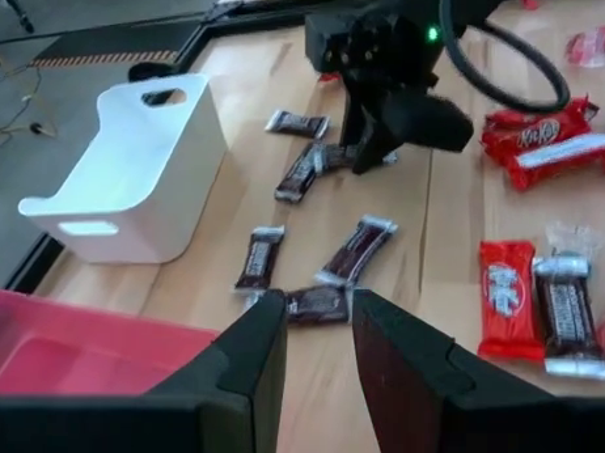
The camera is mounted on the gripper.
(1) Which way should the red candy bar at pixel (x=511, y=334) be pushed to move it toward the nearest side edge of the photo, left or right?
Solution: Right.
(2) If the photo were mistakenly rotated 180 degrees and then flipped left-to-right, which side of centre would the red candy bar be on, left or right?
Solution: Right.
